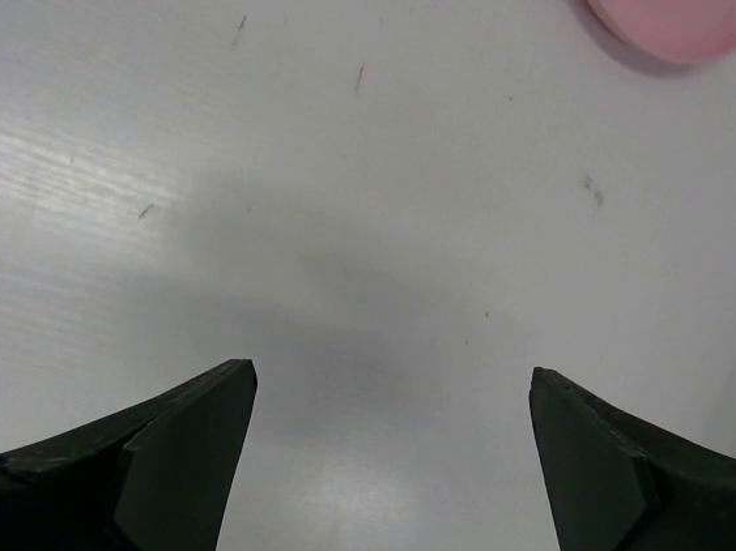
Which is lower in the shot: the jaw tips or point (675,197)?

the jaw tips

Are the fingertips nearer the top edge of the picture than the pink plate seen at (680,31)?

no

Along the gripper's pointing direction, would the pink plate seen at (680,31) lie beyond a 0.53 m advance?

no

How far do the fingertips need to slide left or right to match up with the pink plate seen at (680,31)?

right by 0.194 m

